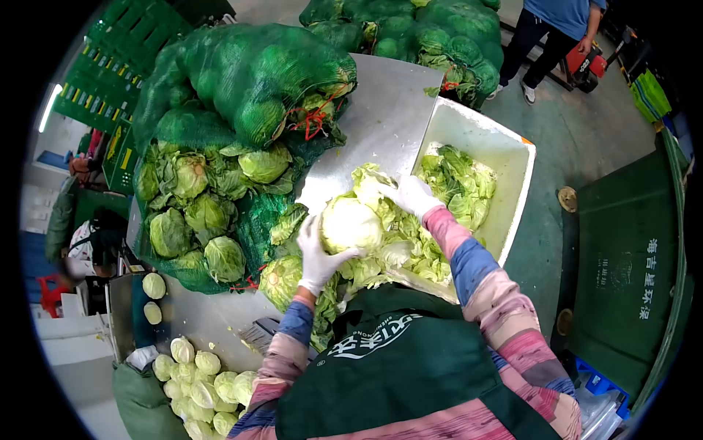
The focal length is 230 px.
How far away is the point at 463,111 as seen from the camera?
68.8cm

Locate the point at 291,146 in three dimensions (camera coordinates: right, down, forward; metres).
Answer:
(-0.203, -0.225, 0.606)

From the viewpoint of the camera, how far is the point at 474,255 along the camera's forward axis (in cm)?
32.4

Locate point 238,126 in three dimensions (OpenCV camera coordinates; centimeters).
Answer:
(-28.9, -22.9, 43.6)

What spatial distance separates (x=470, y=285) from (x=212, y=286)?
0.69m

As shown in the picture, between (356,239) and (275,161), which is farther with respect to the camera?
(275,161)

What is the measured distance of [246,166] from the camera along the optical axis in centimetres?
54.0

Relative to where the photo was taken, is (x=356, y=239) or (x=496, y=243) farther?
(x=496, y=243)

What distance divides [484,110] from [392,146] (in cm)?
131.5

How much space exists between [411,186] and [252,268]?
0.50 m

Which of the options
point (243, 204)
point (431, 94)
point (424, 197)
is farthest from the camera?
point (243, 204)

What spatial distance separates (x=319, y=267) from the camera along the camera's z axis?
1.437 feet

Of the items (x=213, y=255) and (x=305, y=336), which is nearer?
(x=305, y=336)

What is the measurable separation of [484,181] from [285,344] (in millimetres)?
981

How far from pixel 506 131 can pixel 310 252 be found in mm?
773

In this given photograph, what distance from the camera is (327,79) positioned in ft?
1.54

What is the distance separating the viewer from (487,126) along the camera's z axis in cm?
68.1

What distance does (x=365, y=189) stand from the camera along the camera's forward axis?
0.49 meters

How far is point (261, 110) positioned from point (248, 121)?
0.128 feet

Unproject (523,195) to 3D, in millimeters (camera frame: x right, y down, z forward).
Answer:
(561, -99, 622)

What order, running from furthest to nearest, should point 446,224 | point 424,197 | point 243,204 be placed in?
point 243,204 > point 424,197 > point 446,224

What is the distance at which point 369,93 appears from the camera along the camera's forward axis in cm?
64.5

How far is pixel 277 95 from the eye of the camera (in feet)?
1.37
